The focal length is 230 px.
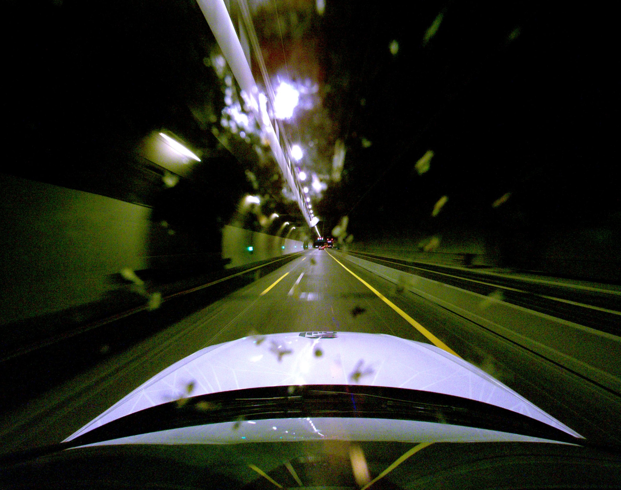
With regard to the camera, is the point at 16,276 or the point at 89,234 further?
the point at 89,234

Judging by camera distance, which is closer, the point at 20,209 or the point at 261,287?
the point at 20,209

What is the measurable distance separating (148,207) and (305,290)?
654 centimetres

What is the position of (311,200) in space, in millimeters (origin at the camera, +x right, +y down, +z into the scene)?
(-423, -5754, 31707)

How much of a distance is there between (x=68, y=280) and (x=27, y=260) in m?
0.95

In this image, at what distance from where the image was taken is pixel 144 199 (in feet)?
27.1

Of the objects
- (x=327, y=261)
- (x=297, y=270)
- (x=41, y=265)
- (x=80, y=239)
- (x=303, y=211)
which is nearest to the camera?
(x=41, y=265)

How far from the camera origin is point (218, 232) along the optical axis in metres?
15.7

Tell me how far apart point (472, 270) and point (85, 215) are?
55.7 feet

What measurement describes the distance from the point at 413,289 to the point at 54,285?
31.1ft

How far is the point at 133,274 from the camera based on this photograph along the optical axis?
7.92 metres

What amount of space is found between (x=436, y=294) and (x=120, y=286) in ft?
30.9

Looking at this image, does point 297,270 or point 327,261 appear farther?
point 327,261

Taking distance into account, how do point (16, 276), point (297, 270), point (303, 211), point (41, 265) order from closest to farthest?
point (16, 276) < point (41, 265) < point (297, 270) < point (303, 211)

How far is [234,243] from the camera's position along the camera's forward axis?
18.0m

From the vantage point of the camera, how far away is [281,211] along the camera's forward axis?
946 inches

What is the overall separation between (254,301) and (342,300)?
2.50 m

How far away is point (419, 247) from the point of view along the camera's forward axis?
78.1 feet

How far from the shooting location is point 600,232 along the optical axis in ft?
27.9

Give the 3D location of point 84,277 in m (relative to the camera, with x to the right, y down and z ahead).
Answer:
(-6.31, 0.92, 6.35)

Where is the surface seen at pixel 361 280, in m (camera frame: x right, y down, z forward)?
(2.04, 1.60, 10.26)

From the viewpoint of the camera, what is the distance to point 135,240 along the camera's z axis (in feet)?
27.2

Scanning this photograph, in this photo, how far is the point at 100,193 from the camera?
6.64 m
